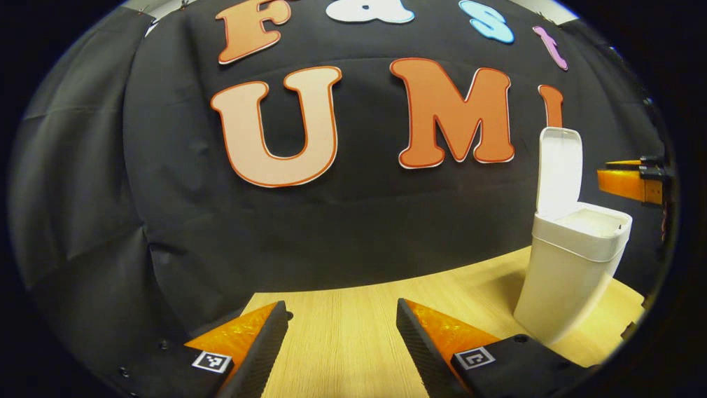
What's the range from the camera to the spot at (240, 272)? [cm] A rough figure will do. 57 centimetres.
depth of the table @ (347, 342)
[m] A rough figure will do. 0.41 metres.
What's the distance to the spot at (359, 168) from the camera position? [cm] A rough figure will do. 51 centimetres.
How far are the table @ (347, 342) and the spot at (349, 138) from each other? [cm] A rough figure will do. 53 centimetres.
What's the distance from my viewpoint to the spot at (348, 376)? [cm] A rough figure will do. 30 centimetres.
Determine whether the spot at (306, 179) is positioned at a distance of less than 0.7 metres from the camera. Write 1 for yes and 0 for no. 1
